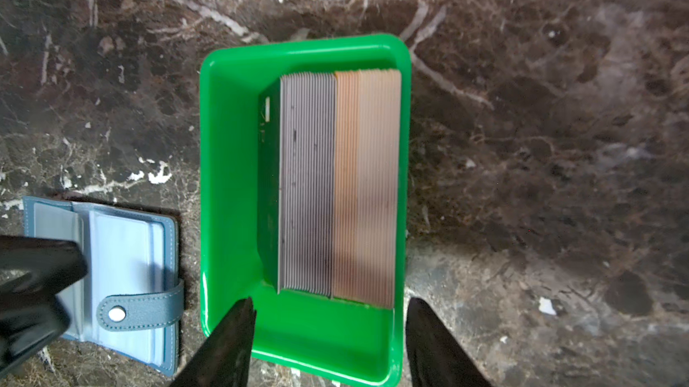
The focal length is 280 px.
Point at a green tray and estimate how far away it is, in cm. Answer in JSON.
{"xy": [233, 153], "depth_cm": 14.4}
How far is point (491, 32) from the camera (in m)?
0.129
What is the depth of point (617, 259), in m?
0.118
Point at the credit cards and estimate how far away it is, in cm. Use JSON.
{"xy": [337, 180], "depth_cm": 11.1}
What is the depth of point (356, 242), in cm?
10.9
